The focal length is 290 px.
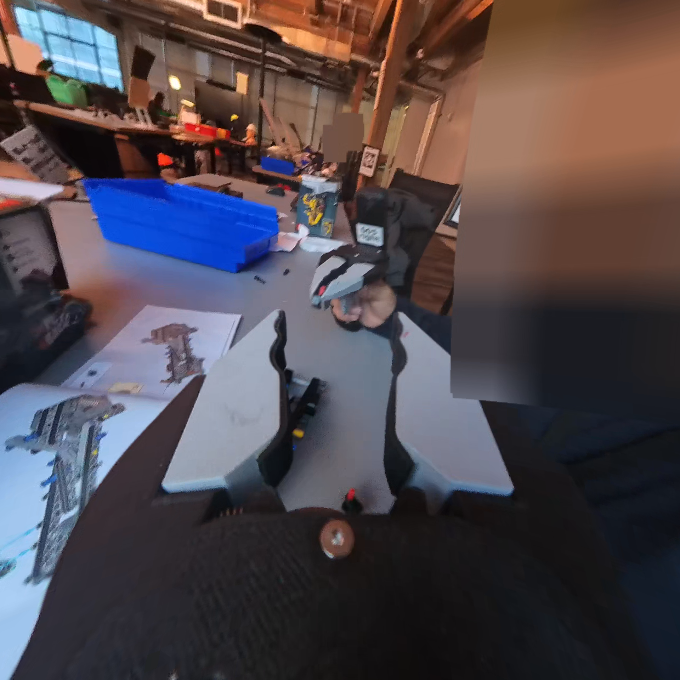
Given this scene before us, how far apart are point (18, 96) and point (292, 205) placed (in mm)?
3605

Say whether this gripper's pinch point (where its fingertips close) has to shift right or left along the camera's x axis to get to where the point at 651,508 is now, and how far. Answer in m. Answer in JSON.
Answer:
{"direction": "right", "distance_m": 0.246}

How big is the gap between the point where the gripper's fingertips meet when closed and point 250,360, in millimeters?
66

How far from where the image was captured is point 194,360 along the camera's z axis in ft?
1.072

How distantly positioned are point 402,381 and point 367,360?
1.045 ft

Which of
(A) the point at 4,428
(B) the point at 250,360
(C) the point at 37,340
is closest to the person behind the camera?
(B) the point at 250,360

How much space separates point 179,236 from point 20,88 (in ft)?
12.631

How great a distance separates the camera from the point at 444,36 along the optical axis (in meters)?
4.495

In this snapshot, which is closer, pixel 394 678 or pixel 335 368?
pixel 394 678

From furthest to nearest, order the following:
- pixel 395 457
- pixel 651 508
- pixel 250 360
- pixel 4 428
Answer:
1. pixel 651 508
2. pixel 4 428
3. pixel 250 360
4. pixel 395 457

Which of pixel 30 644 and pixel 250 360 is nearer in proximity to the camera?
pixel 30 644

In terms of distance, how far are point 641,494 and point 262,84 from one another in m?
4.589

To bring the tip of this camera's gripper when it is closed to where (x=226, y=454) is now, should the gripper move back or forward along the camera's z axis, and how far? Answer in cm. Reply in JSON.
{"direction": "back", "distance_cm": 8.4}

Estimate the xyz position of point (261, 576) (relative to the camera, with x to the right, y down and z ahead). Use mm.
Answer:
(-13, 38, 45)

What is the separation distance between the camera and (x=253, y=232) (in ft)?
2.287

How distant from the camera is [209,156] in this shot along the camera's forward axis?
182.37 inches

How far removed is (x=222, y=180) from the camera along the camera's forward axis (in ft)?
4.869

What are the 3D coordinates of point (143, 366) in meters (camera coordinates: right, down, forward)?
(-0.207, 0.028, 0.301)

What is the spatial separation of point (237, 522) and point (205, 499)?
0.012 meters

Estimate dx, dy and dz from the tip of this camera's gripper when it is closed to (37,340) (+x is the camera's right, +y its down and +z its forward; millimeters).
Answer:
(-278, 15, 110)

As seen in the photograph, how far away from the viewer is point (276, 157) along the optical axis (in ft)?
8.842

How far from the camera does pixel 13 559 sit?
0.506ft

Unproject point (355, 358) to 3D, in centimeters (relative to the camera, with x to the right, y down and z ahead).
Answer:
(2.1, 2.6, 40.3)

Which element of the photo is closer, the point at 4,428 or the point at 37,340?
the point at 4,428

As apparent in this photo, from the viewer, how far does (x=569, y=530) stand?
5.5 centimetres

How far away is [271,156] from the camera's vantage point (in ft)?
8.770

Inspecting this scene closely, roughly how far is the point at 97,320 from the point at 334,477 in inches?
13.59
